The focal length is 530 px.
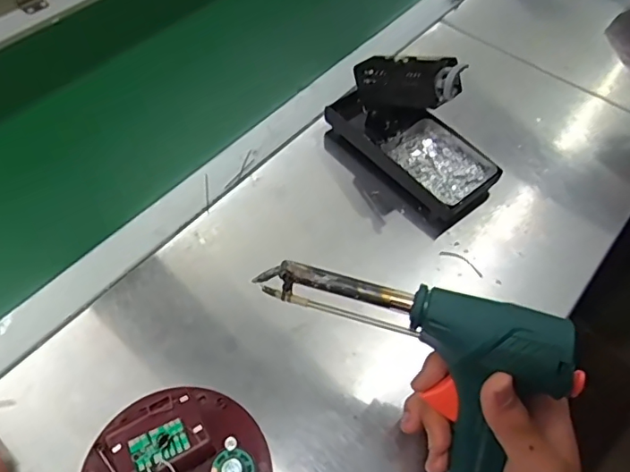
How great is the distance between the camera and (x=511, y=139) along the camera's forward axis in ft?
2.387

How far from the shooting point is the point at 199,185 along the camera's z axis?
491 millimetres

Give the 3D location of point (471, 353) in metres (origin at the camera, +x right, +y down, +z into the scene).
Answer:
(0.085, 0.064, 0.290)

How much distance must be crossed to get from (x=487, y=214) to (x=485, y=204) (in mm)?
10

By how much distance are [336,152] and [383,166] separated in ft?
0.235

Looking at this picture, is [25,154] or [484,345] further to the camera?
[25,154]

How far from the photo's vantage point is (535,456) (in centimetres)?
28.0

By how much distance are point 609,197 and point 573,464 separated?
0.464 m

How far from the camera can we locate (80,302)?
417mm

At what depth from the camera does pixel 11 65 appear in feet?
2.277

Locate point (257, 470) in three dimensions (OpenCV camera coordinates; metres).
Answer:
(-0.038, 0.155, 0.349)

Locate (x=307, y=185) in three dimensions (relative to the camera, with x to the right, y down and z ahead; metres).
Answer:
(-0.007, -0.048, 0.501)

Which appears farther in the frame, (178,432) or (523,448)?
(178,432)

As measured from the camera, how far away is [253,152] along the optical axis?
522mm

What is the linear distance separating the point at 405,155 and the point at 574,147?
0.851 ft

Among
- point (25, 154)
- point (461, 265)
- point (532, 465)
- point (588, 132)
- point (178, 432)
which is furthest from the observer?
point (588, 132)

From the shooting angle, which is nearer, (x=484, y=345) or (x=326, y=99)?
(x=484, y=345)

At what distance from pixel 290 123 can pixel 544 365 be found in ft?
1.167

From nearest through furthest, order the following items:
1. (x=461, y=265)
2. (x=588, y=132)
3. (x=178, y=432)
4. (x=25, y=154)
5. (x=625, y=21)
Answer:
1. (x=178, y=432)
2. (x=461, y=265)
3. (x=25, y=154)
4. (x=588, y=132)
5. (x=625, y=21)

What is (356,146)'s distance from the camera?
519 millimetres

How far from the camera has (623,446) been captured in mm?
1068

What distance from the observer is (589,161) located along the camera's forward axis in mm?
636

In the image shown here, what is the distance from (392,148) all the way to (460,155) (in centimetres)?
6.5
